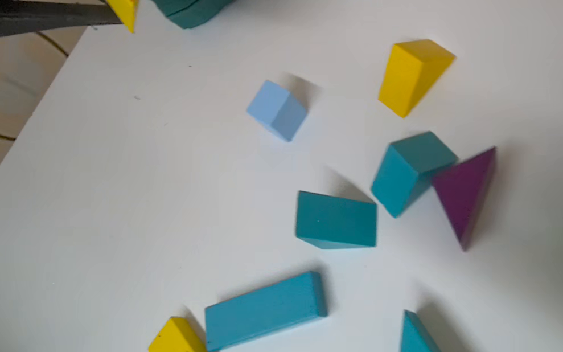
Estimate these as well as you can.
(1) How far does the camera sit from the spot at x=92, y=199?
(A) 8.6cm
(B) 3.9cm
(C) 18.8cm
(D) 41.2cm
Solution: (D) 41.2cm
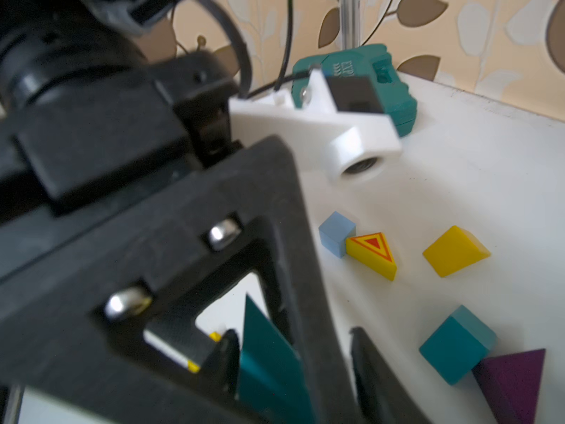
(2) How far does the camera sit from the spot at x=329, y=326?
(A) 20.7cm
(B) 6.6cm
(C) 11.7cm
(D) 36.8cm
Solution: (B) 6.6cm
